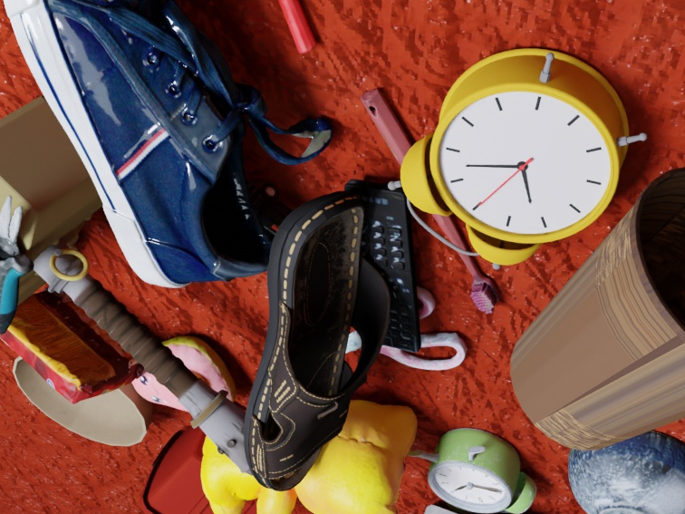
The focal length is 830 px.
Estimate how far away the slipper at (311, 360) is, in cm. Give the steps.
Opposite edges: (338, 191), (293, 487)
Actual span parallel to the image plane ≈ 21.7 cm
Span in the image = sqrt((338 - 293)^2 + (487 - 191)^2) = 299 px
Distance = focal length * actual span / span in the image = 830 * 21.7 / 299 = 60.2 cm
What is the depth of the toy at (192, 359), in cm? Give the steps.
Opposite edges: (131, 383), (234, 384)
Actual span parallel to the image plane ≈ 10.1 cm
Span in the image = sqrt((234 - 131)^2 + (384 - 383)^2) = 103 px
Distance = focal length * actual span / span in the image = 830 * 10.1 / 103 = 81.4 cm
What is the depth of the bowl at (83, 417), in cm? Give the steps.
Opposite edges: (14, 378), (152, 414)
Actual span parallel to the image plane ≈ 15.1 cm
Span in the image = sqrt((152 - 14)^2 + (414 - 378)^2) = 143 px
Distance = focal length * actual span / span in the image = 830 * 15.1 / 143 = 87.6 cm
